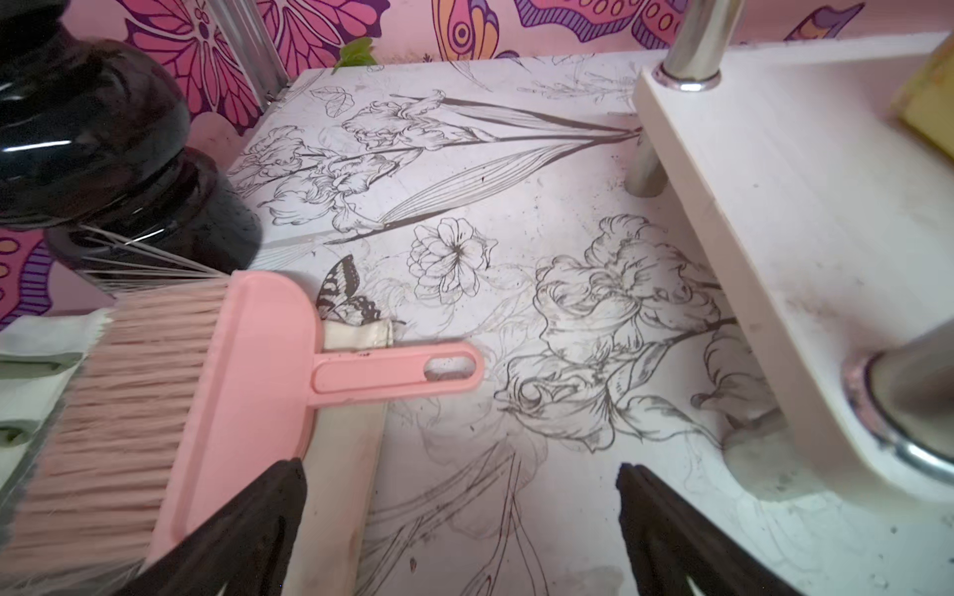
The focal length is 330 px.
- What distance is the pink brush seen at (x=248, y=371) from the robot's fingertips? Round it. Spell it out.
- twelve centimetres
